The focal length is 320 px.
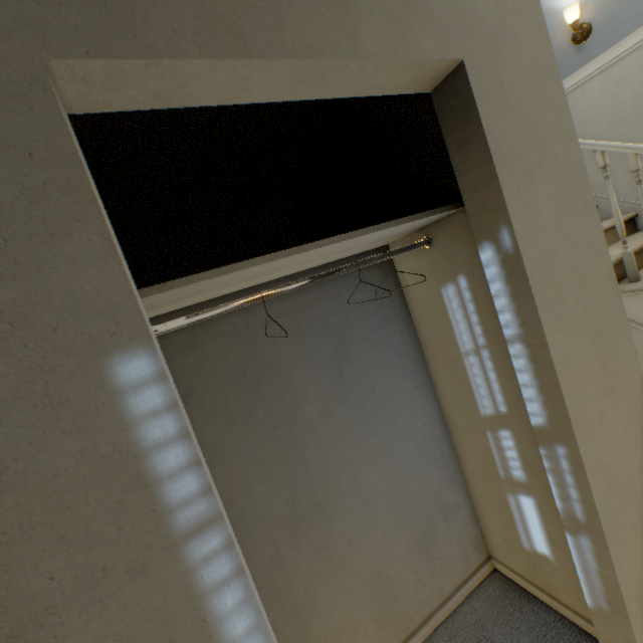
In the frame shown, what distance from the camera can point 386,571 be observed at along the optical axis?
1.43m

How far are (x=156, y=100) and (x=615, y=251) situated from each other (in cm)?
293

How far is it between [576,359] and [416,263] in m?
0.70

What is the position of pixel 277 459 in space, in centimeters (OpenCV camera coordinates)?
(-17, 54, 126)

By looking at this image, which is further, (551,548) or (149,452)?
(551,548)

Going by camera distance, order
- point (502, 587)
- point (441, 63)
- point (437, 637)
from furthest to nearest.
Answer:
point (502, 587)
point (437, 637)
point (441, 63)

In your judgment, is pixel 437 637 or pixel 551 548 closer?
pixel 551 548

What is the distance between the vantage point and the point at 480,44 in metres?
0.86

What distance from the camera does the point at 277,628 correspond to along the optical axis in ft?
4.00

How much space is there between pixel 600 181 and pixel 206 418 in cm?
382

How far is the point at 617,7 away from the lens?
2.50 meters

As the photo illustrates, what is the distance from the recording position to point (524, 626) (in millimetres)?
1402

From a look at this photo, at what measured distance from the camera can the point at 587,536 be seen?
99 centimetres

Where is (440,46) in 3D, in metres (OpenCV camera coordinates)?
(0.30, -0.68, 0.80)

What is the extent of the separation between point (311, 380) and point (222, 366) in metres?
0.37

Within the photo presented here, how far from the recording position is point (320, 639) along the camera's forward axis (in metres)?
1.29

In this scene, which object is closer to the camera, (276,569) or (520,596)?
(276,569)

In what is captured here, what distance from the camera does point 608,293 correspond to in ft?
3.41

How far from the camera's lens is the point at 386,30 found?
73cm

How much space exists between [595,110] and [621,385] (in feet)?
10.0

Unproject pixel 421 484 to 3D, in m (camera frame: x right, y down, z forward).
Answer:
(0.48, 0.78, 1.54)

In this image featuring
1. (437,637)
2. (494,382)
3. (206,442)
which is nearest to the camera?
(206,442)

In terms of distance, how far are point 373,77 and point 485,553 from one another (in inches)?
84.3
